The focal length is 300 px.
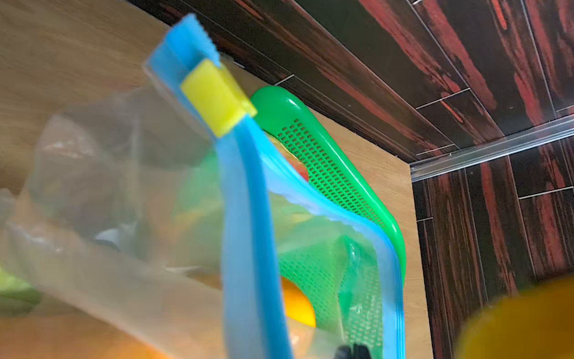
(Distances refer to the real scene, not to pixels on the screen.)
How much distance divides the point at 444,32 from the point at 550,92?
30.3 centimetres

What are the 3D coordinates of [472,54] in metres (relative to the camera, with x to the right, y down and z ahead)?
(0.292, -0.185, 0.439)

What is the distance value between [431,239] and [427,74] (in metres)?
0.469

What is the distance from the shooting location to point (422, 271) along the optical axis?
76.3 centimetres

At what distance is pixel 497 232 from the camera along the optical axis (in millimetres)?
663

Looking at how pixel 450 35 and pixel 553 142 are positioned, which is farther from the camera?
pixel 553 142

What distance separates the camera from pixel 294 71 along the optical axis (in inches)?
20.12

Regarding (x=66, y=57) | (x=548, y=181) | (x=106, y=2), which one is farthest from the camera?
(x=548, y=181)

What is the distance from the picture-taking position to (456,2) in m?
0.360

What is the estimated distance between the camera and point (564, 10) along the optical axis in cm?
35.0

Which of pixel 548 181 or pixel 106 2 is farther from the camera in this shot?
pixel 548 181

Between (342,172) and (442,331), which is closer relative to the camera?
(342,172)

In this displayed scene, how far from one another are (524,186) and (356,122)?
0.434 meters

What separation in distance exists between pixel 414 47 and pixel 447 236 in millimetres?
519

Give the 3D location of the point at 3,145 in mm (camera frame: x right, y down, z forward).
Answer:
(-233, -27, 312)

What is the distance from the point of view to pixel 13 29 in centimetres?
33.8

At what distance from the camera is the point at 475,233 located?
702 millimetres

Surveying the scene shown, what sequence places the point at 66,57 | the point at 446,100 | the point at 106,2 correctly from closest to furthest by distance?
the point at 66,57
the point at 106,2
the point at 446,100

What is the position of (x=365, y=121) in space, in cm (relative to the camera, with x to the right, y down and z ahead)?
(17.5, -11.7, 64.5)

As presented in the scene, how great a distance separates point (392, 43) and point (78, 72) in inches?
15.00

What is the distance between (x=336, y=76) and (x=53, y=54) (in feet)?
1.157

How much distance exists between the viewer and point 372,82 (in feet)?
1.721

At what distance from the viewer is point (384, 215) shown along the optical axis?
0.508 meters
